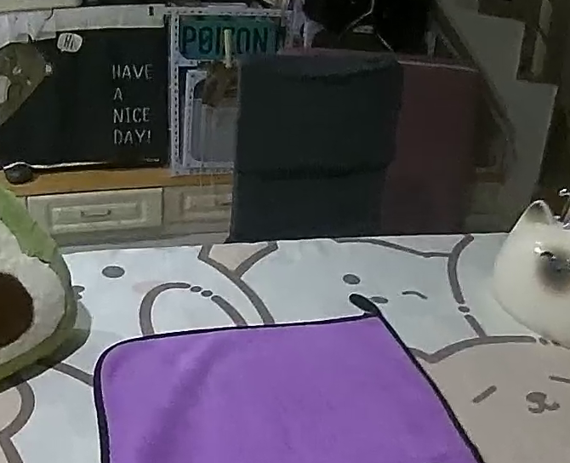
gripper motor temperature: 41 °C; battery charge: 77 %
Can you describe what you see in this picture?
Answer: A purple cloth with dark edging lies on a table covered with a cartoon animal print, with an avocado-like plush on the left, a white cat figure on the right, and a chair and a black sign behind.
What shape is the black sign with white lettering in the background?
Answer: Rectangular
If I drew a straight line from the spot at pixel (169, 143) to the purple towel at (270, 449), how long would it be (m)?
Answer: 1.90 metres
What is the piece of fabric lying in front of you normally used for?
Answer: Wiping and drying things
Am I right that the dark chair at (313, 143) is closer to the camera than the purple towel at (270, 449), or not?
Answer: No
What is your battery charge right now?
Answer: My battery charge is 77 %.
